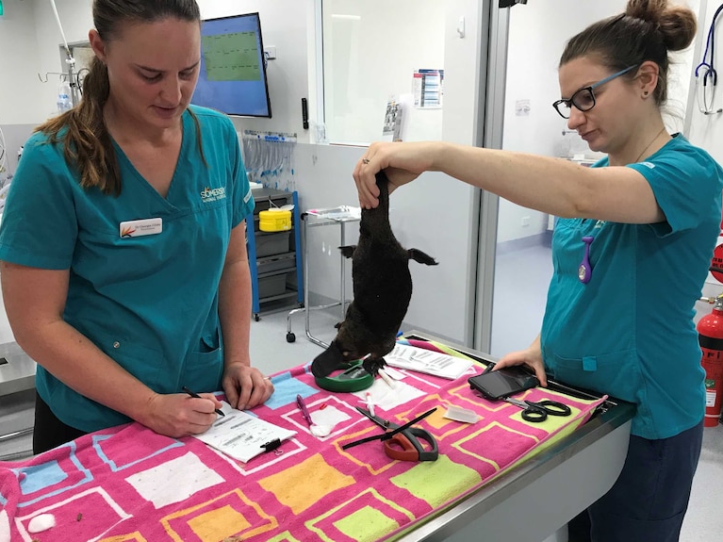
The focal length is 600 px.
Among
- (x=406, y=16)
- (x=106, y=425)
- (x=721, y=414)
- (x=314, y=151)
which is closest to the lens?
(x=106, y=425)

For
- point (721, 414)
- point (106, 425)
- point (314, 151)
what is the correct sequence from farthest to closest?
point (314, 151)
point (721, 414)
point (106, 425)

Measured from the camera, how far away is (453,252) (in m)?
3.61

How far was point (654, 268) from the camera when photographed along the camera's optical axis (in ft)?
3.83

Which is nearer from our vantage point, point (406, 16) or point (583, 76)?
point (583, 76)

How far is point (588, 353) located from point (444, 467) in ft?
1.46

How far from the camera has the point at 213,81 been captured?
16.4 feet

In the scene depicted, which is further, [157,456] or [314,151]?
[314,151]

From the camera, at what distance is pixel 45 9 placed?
771cm

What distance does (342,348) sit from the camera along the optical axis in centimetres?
116

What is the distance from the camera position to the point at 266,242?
4610mm

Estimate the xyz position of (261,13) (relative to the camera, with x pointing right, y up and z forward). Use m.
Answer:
(-0.78, 2.01, 4.68)

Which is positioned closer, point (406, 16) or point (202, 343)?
point (202, 343)

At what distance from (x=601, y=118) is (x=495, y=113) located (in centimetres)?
218

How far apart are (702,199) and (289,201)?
386cm

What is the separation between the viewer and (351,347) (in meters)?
1.15

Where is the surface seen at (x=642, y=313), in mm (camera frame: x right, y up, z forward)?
(565, -85, 1202)

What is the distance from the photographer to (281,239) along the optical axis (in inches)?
185

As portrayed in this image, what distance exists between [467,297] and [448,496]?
2.64 m

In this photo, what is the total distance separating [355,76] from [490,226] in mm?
1535

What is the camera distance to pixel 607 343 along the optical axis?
1.26 meters

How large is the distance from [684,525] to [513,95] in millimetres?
2172

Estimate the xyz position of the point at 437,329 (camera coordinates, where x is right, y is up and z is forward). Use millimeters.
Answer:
(488, -374, 3831)
